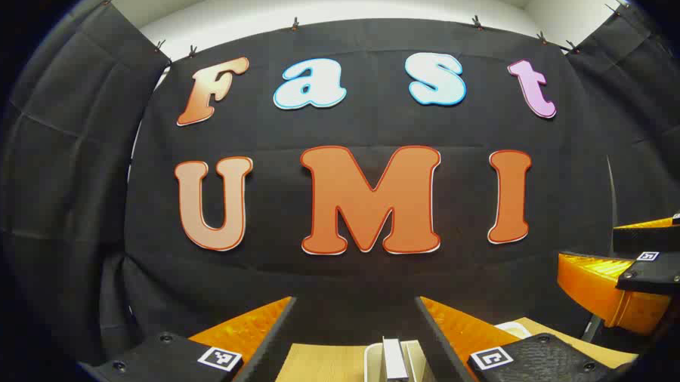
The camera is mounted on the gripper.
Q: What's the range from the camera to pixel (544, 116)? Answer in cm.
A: Roughly 54.9 cm.
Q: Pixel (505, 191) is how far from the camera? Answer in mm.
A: 561 mm or so.
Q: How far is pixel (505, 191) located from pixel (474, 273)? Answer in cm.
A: About 28.7 cm, straight-line.
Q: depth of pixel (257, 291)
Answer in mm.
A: Maybe 644 mm.
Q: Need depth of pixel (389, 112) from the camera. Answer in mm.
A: Somewhere near 629 mm.
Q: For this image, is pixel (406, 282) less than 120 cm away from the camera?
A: yep
